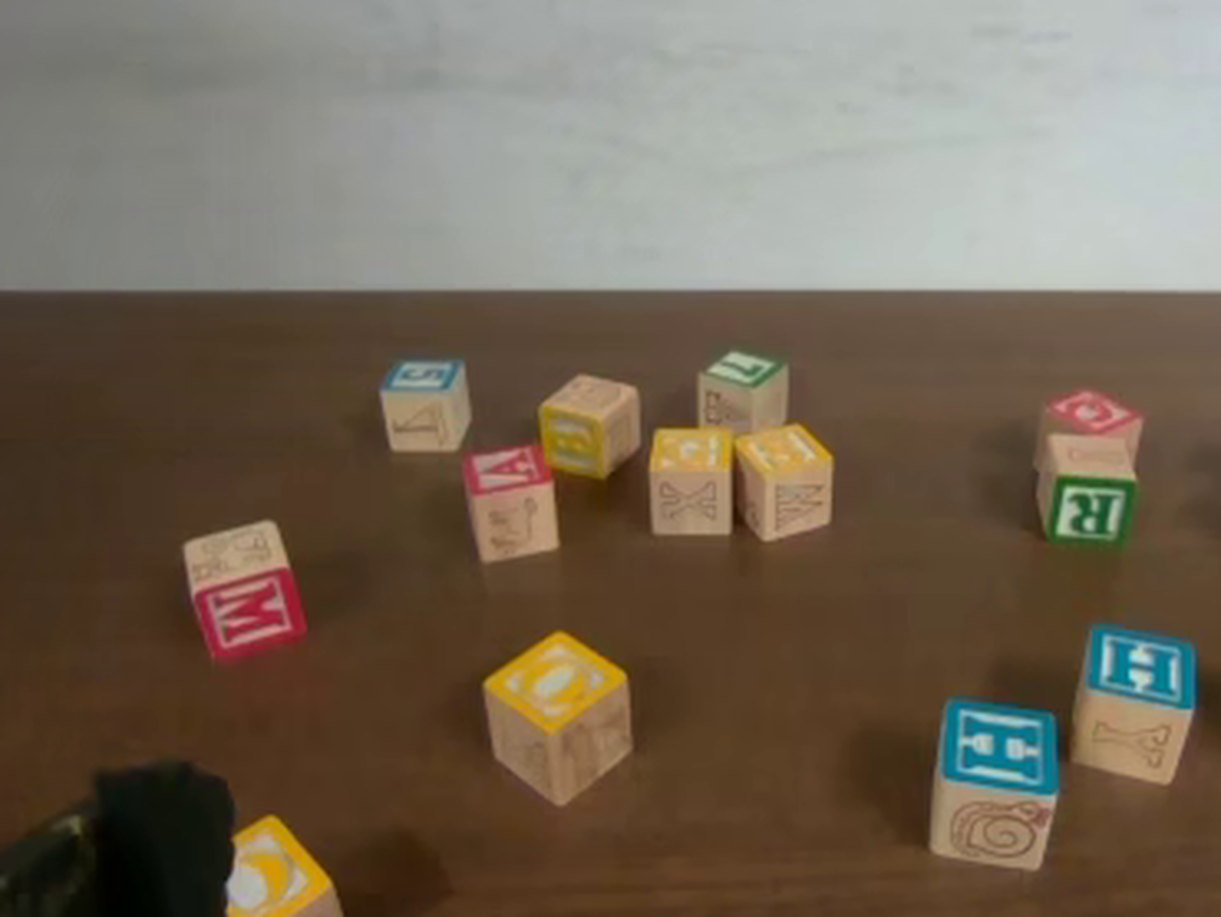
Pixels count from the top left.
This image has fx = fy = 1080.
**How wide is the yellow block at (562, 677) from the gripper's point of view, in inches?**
1.1 inches, roughly.

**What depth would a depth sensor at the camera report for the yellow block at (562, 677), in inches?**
I'd say 12.1 inches.

